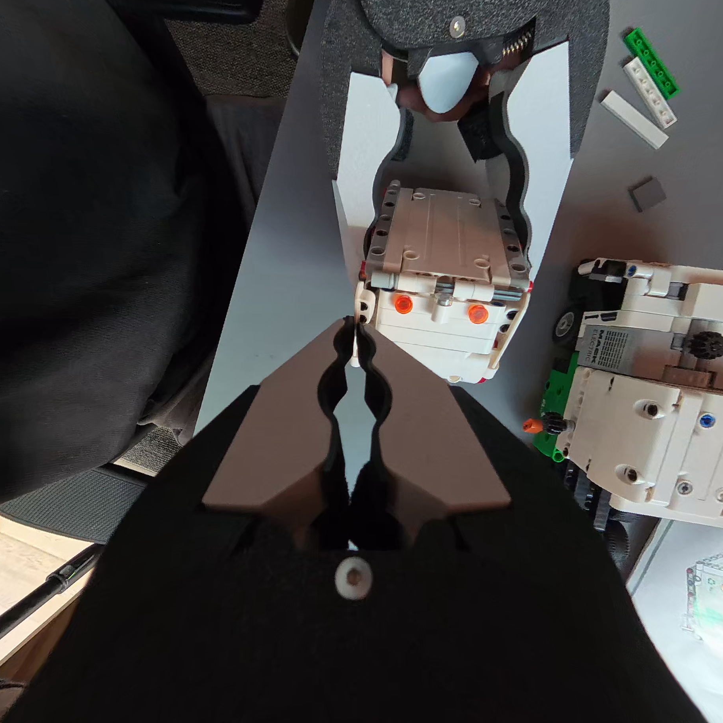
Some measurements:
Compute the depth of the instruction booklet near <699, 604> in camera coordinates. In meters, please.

It's 0.243 m away.

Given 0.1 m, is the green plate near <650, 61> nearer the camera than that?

nope

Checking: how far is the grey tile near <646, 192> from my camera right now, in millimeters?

211 mm.

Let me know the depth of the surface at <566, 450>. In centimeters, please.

I'd say 19.3 cm.

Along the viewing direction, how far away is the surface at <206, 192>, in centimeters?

32.7 cm from the camera.

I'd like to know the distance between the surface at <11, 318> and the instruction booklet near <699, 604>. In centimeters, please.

Best guess: 52.2 cm.

